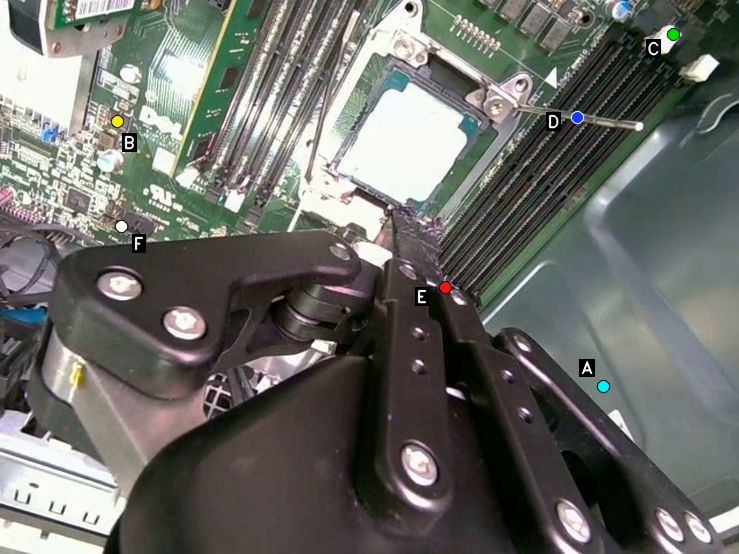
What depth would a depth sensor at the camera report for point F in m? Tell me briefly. Looks like 0.246 m.
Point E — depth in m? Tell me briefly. Roughly 0.130 m.
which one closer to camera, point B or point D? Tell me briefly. Point D, I think.
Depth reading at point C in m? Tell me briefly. About 0.164 m.
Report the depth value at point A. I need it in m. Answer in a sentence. Point A sits about 0.169 m away.
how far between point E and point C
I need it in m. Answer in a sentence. My estimate is 0.132 m.
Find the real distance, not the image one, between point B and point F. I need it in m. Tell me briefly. 0.059 m or so.
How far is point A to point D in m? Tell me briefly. About 0.097 m.
